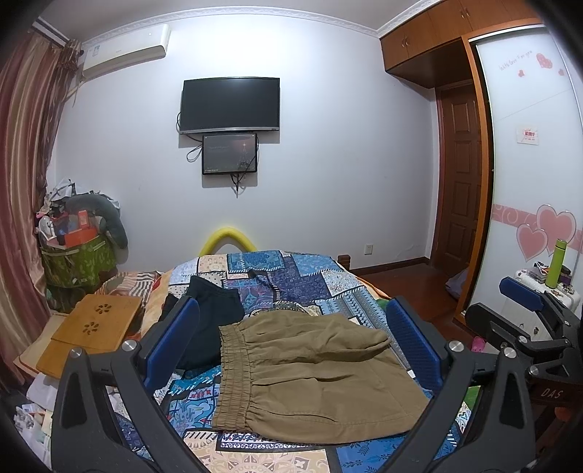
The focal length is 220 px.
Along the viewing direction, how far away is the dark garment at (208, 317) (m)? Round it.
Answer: Approximately 0.61 meters.
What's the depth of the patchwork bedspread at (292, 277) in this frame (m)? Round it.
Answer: I'd estimate 0.91 meters.
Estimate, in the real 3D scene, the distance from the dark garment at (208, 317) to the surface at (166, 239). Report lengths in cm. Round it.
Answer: About 125 centimeters.
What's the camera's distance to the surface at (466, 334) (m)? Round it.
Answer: Its depth is about 1.07 meters.
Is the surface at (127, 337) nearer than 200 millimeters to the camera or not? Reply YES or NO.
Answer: NO
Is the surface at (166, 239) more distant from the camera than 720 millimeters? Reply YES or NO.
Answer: YES
